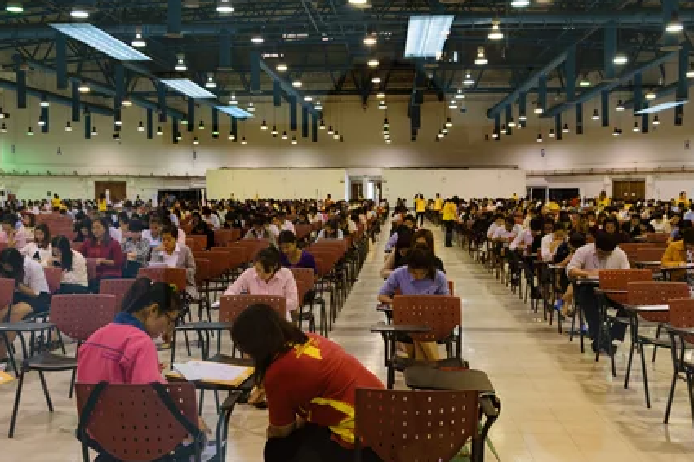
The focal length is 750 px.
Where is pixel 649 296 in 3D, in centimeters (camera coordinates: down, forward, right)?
(55, 640, 257)

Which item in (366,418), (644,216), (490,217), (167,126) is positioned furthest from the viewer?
(167,126)

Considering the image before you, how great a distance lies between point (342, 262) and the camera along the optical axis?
11.4 m

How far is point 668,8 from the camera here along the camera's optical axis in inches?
499

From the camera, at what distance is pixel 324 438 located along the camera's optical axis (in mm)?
3240

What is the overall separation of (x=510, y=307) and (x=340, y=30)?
1373 cm

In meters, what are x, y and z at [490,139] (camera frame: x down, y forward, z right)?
(-4.95, 40.30, 7.77)

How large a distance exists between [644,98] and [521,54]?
513 centimetres

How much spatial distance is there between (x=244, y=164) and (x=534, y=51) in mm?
18010

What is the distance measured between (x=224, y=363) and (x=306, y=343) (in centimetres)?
111

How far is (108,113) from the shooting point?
3406cm

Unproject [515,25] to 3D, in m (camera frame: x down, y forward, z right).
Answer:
(-6.27, 22.61, 5.13)

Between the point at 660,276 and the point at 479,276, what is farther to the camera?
the point at 479,276

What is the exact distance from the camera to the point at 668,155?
3622 centimetres

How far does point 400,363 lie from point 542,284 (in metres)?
5.13

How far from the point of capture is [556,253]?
9.23 m

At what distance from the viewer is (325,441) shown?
10.6 ft

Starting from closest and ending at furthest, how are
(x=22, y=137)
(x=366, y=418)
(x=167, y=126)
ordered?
(x=366, y=418), (x=22, y=137), (x=167, y=126)

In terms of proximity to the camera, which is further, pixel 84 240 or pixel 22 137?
pixel 22 137

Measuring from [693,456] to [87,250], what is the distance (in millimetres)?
7236

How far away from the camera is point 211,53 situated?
98.3 ft

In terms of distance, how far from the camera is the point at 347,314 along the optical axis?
10653 millimetres

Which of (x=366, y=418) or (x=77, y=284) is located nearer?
(x=366, y=418)
